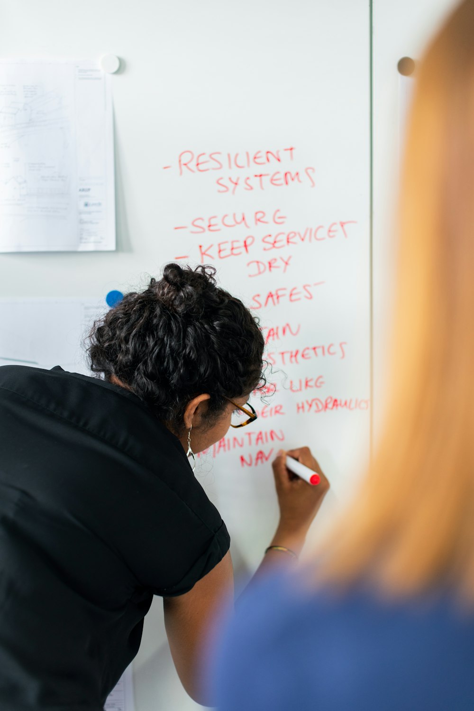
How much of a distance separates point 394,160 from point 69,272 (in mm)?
640

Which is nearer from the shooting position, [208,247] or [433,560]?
[433,560]

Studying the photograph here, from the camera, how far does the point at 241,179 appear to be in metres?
0.89

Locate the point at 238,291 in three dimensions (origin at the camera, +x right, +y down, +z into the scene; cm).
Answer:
(0, -12, 91)

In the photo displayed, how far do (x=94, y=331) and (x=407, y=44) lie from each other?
0.77 metres

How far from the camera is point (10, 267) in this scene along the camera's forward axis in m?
0.88

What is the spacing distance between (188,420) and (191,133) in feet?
1.69

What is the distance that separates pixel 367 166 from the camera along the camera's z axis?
912mm

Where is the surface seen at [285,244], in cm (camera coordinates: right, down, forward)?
(9, -21, 91)

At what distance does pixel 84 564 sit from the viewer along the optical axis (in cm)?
57

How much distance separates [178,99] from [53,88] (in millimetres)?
214

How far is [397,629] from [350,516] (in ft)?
0.21

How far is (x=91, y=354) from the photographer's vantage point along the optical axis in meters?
0.74

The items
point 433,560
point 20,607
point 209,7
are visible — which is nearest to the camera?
point 433,560

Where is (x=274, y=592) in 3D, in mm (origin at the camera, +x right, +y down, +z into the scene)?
(23, 143, 294)

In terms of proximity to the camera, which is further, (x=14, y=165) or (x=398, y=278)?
(x=14, y=165)

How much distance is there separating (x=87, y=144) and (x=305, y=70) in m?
0.41

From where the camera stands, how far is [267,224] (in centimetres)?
90

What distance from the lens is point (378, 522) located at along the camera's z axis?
278 millimetres

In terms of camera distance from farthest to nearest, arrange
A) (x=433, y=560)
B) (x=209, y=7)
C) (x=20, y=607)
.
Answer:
(x=209, y=7)
(x=20, y=607)
(x=433, y=560)

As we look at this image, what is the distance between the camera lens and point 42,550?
547 millimetres

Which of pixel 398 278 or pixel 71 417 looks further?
pixel 71 417

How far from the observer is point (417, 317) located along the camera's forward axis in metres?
0.28
